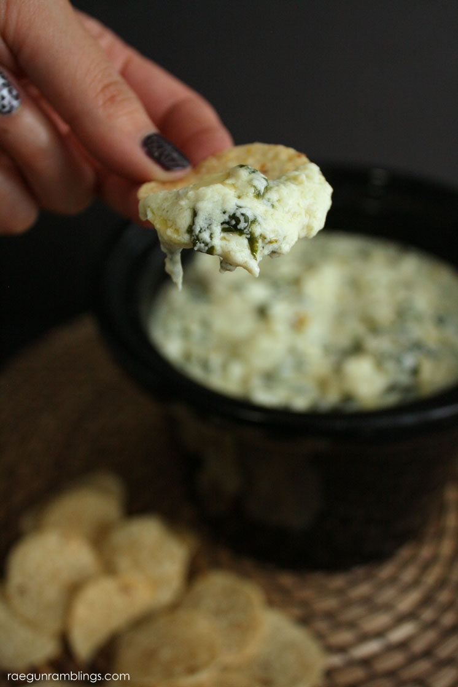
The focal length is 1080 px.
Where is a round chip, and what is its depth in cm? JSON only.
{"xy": [232, 158], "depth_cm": 29.1}
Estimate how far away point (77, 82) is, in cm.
29.6
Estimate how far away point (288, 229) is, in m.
0.261
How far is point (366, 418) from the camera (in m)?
0.328
